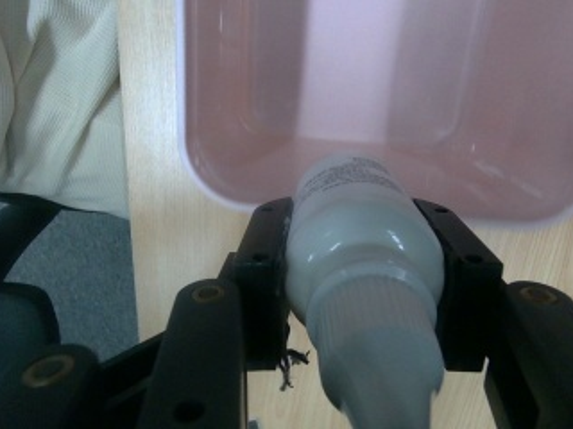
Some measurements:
Q1. I'm checking: the spot at (307, 115) further than 60 centimeters from the camera? Yes or no?
A1. No.

Q2. Estimate the camera's range to the spot at (461, 81). (in cm) Just the number.
A2. 24.1

Q3. In this picture, how far from the camera is the spot at (199, 222) (cm)? Just the number.
A3. 28.9

Q4. Between the spot at (332, 177) and the spot at (83, 320), which is further from where the shot was taken?
A4. spot at (83, 320)

Q5. Which is closer: the spot at (308, 308), the spot at (310, 36)?
A5. spot at (308, 308)

Q6. The spot at (307, 115) and the spot at (332, 177): distance (cm)? Just the number.
A6. 17.0

